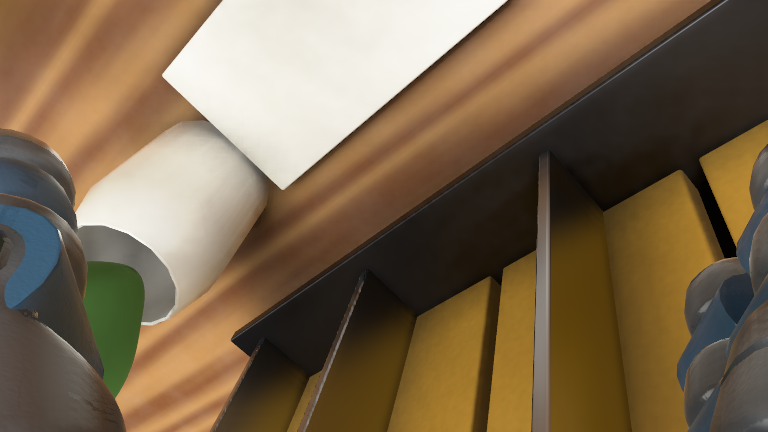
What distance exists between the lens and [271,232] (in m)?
0.507

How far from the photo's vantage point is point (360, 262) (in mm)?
443

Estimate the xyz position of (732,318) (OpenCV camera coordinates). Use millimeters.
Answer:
(59, 17, 102)

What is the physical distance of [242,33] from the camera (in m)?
0.397

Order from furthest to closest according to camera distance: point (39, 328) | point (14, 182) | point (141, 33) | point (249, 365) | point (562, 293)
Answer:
point (249, 365), point (141, 33), point (562, 293), point (14, 182), point (39, 328)

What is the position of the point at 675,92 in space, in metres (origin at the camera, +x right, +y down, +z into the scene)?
(0.159, -0.067, 0.327)

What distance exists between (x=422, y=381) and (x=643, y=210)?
170 mm

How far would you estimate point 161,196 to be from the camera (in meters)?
0.379

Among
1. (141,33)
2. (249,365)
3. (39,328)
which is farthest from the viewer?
(249,365)

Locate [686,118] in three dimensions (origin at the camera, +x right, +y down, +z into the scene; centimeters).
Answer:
(16.8, -5.4, 33.3)

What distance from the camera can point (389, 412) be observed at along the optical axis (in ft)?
1.257

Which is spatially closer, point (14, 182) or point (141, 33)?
point (14, 182)

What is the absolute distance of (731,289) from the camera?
0.354 feet

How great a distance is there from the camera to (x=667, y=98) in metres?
0.329

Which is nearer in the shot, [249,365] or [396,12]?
[396,12]

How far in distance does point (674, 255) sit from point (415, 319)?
20.6 centimetres

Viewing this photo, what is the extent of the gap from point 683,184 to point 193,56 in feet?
1.059

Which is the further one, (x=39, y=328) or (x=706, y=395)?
(x=706, y=395)

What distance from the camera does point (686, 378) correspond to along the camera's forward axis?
106 mm

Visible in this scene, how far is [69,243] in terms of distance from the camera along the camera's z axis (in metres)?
0.091

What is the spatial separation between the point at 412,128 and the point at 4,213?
35.4 centimetres

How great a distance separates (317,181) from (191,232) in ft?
0.382

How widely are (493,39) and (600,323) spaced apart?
0.192 metres
